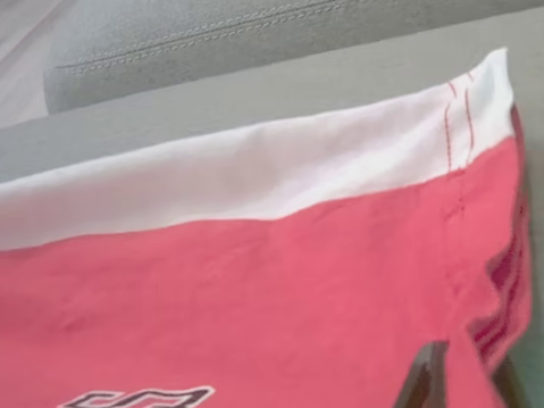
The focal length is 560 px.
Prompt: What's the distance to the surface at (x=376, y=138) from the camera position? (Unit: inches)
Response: The surface at (x=376, y=138) has a depth from the camera of 5.9 in.

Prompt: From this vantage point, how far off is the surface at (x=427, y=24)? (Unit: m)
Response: The surface at (x=427, y=24) sits 0.388 m from the camera.

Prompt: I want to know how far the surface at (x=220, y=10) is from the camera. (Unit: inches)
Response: From the lens, the surface at (x=220, y=10) is about 17.9 in away.

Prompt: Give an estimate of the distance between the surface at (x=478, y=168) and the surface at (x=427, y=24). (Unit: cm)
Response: The surface at (x=427, y=24) lies at a distance from the surface at (x=478, y=168) of about 29.4 cm.

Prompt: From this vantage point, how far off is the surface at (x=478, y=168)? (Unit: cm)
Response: The surface at (x=478, y=168) sits 12.2 cm from the camera.

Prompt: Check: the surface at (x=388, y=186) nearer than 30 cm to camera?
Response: Yes

